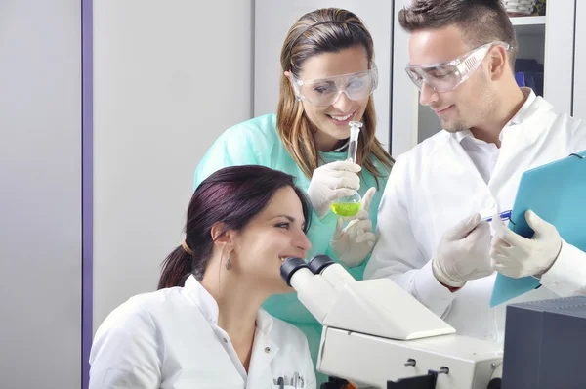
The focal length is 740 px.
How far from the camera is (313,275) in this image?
4.01 feet

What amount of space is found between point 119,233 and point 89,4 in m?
0.79

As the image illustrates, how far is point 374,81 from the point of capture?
79.0 inches

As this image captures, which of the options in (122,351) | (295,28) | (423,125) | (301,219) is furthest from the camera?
(423,125)

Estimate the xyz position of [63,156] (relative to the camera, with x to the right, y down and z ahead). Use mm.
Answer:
(-766, -126, 2457)

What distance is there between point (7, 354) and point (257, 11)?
160 centimetres

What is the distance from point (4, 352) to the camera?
2.35 meters

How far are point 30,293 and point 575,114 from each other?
185 cm

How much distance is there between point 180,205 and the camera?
9.47 feet

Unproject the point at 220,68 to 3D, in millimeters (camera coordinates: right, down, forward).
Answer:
(-293, -505, 2959)

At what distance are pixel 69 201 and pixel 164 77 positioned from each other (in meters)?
0.61

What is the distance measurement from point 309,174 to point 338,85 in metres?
0.27

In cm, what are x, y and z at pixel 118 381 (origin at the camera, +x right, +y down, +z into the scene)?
(-34, 37, 144)

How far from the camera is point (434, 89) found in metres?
1.79

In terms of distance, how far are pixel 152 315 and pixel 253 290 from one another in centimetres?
25

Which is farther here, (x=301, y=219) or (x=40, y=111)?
(x=40, y=111)

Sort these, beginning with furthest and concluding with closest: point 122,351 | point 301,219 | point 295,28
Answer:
point 295,28 → point 301,219 → point 122,351

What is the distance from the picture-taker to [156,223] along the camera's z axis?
9.11 ft

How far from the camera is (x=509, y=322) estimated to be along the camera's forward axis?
0.90m

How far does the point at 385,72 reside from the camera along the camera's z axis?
2.67 meters

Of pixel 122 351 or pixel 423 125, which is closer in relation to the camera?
pixel 122 351

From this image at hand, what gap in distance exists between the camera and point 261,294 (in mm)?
1676

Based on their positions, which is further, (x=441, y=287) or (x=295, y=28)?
(x=295, y=28)
